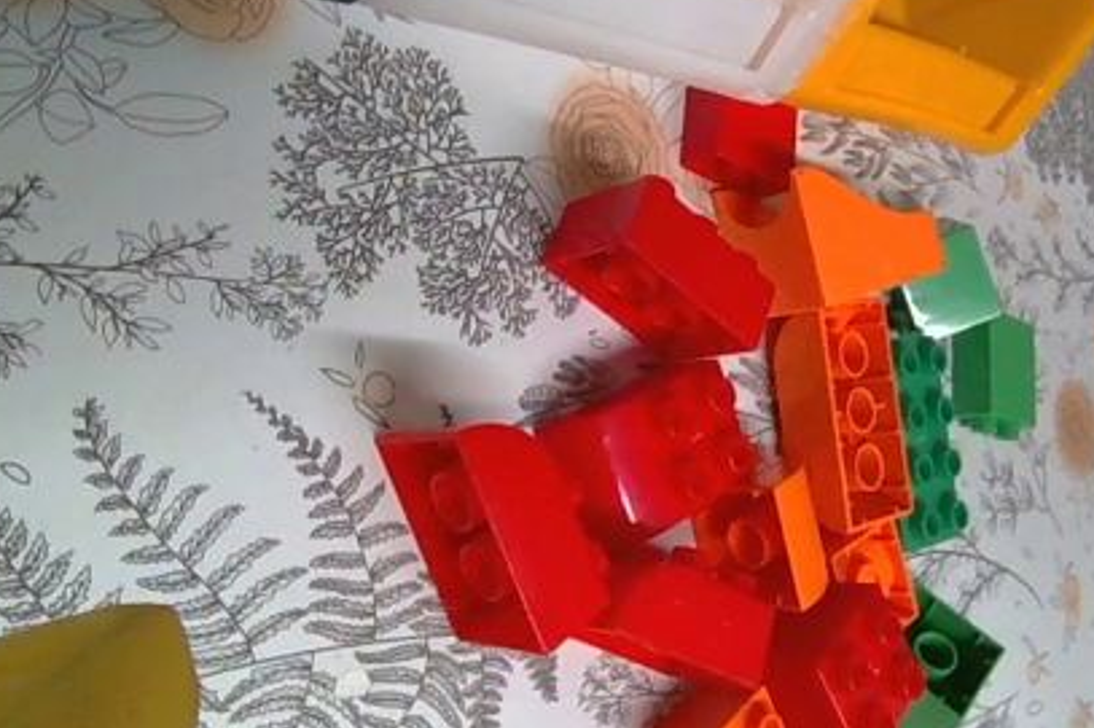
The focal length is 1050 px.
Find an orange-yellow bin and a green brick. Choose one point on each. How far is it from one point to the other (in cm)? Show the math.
Orange-yellow bin: pixel (990, 17), depth ≈ 36.3 cm
Green brick: pixel (955, 299), depth ≈ 33.7 cm
Difference across the image ≈ 9.9 cm
Depth difference = 36.3 - 33.7 = 2.6 cm
Total distance = √(difference across the image² + depth difference²) = √(9.9² + 2.6²) = 10.2 cm
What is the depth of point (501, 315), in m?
0.244
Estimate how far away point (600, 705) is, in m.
0.246
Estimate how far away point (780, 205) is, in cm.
29.5
